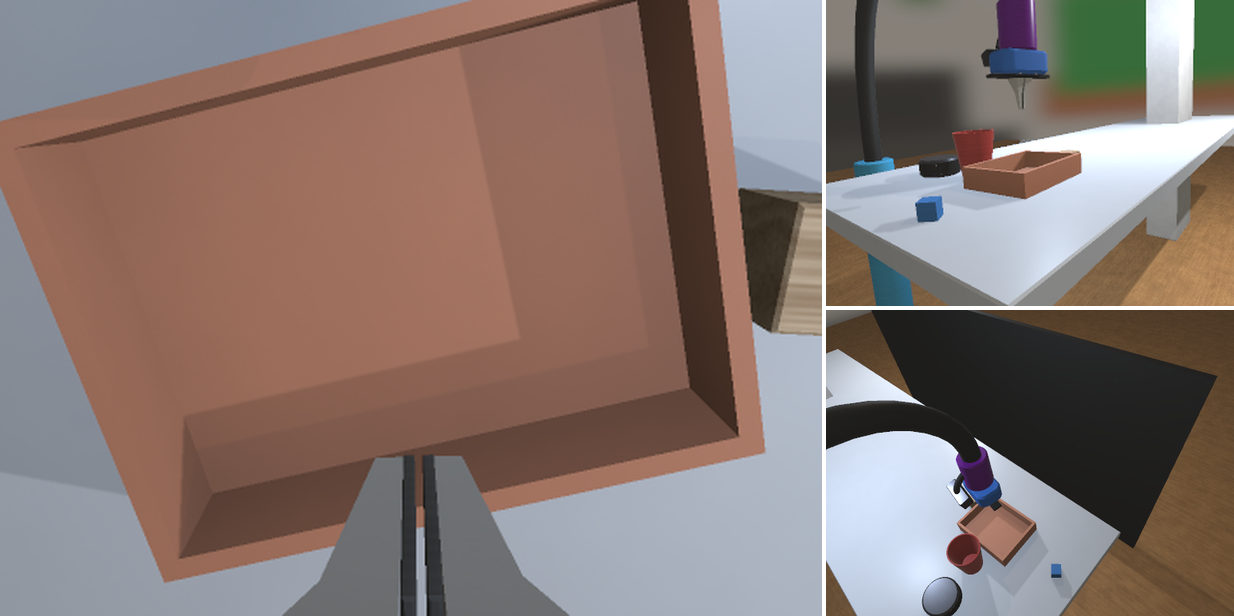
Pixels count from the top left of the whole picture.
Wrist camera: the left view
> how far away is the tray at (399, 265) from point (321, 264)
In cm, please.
2.4cm
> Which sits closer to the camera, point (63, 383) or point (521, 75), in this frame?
Point (521, 75)
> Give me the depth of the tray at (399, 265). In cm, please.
20.5cm
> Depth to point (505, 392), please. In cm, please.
21.7cm
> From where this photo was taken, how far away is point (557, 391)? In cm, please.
21.7cm
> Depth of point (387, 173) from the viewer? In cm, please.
19.7cm
